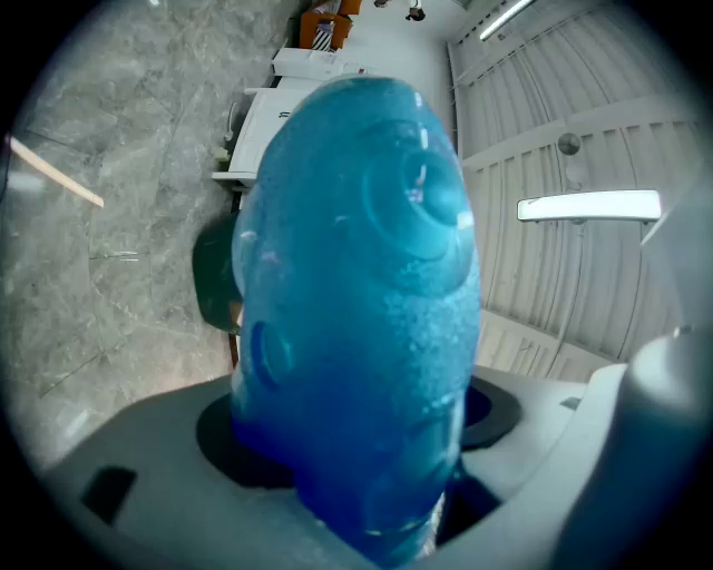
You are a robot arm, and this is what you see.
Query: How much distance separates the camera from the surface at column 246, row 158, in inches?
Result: Looks like 41.6 in.
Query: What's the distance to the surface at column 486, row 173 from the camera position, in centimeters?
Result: Estimated at 178.1 cm.
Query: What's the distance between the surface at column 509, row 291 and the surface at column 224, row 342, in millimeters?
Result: Just about 3297 mm.
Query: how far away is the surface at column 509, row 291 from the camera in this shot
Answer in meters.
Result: It's roughly 1.540 m from the lens.
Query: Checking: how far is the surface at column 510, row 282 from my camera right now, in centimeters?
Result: Around 153.4 cm.
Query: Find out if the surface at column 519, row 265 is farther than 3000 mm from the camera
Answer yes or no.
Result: no
